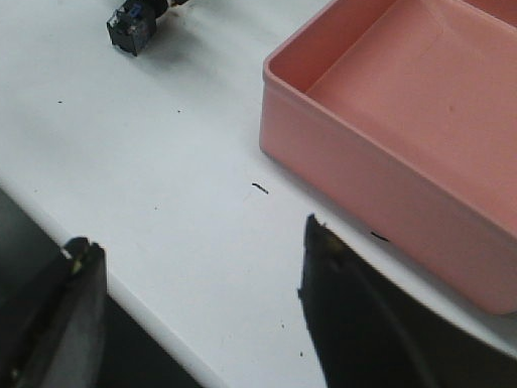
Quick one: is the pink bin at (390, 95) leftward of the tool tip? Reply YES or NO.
NO.
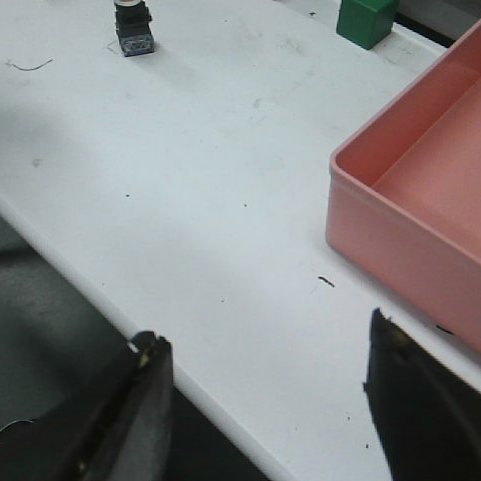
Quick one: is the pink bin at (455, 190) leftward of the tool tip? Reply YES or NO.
NO.
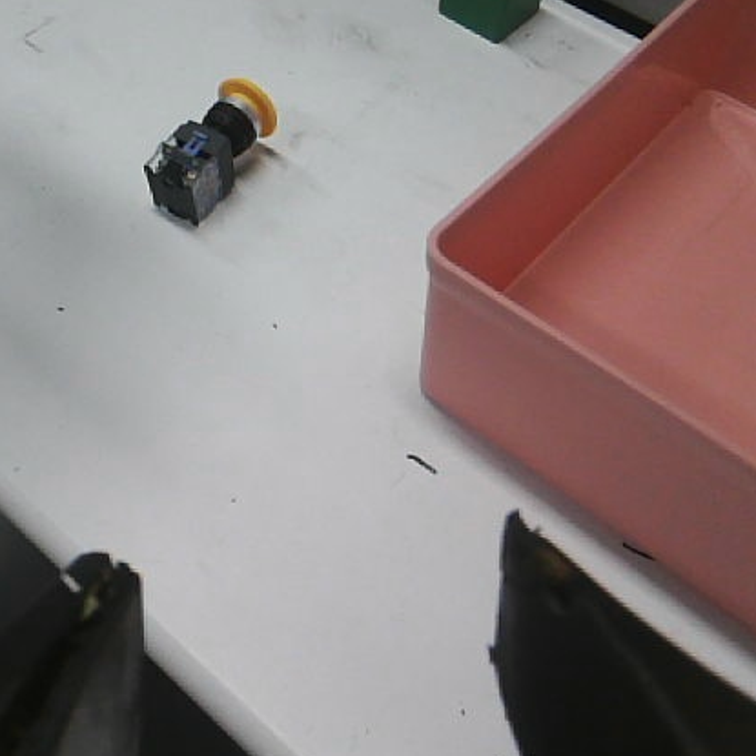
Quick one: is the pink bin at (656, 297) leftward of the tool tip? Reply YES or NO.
NO.
